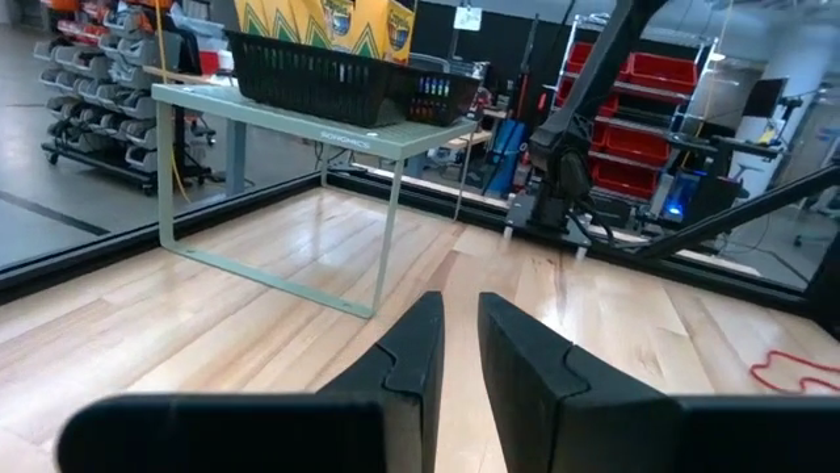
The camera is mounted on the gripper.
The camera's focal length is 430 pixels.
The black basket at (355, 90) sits 27.9 centimetres from the gripper's fingertips.
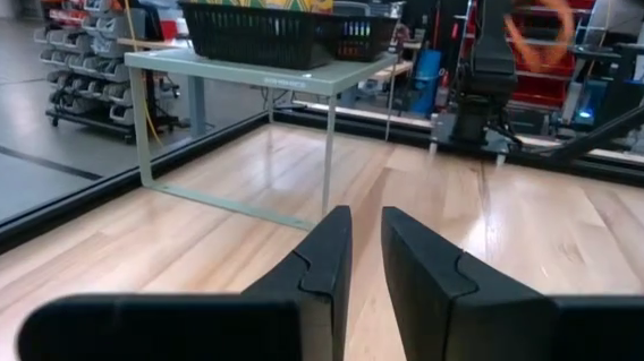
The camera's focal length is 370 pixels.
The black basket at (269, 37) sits 28.8 centimetres from the gripper's fingertips.
